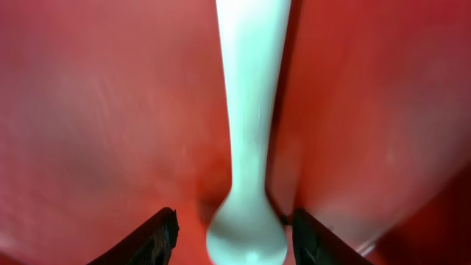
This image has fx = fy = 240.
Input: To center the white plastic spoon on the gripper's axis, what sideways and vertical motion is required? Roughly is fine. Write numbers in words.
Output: Right by six millimetres, down by eight millimetres.
